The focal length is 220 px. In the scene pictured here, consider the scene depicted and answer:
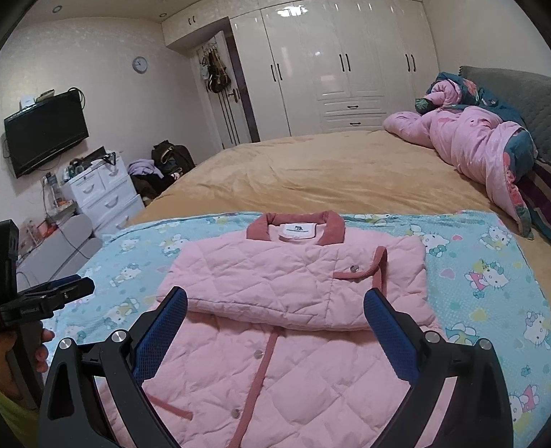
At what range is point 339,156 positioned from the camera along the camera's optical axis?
1001mm

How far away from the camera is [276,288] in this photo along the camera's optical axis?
317 millimetres

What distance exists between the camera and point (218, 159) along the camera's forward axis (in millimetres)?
1451

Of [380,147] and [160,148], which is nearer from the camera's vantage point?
[380,147]

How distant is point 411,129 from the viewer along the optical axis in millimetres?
999

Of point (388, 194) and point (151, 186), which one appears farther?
point (151, 186)

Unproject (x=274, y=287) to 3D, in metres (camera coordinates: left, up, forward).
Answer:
(0.001, -0.095, 0.319)

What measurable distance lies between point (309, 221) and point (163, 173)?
1.774m

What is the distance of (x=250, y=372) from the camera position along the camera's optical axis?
0.800ft

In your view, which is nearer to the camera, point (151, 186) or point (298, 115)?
point (151, 186)

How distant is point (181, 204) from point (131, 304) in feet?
1.735

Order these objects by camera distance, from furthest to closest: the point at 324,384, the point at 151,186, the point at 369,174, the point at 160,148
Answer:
the point at 160,148
the point at 151,186
the point at 369,174
the point at 324,384

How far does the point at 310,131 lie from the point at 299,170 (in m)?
1.641

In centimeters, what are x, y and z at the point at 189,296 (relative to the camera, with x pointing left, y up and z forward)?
(14.8, -12.3, 34.1)

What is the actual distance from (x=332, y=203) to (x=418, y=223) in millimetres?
259

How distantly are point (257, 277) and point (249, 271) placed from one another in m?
0.022

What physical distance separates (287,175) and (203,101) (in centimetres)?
270.8

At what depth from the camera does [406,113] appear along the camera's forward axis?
1.100 metres

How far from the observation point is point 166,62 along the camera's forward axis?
200.4 centimetres

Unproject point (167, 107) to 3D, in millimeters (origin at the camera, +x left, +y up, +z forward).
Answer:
(1298, 1406, 2159)

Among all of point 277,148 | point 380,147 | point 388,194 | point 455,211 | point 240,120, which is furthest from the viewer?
point 240,120

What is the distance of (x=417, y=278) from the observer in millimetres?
286

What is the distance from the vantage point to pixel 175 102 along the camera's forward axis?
2.285 meters
